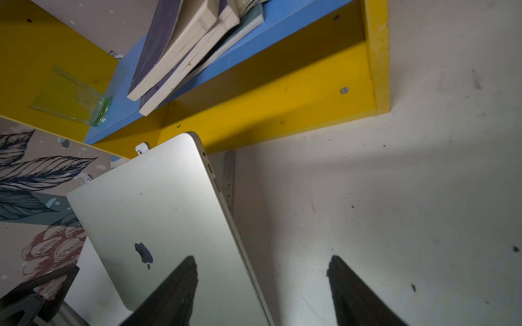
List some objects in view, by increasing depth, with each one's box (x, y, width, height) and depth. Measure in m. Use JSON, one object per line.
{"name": "book", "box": [127, 0, 92, 101], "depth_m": 0.132}
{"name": "book", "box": [139, 0, 101, 116], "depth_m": 0.137}
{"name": "book", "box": [139, 4, 125, 111], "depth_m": 0.180}
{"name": "silver laptop", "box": [67, 133, 206, 193], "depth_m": 0.189}
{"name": "clear drinking glass", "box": [30, 65, 80, 62], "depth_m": 0.286}

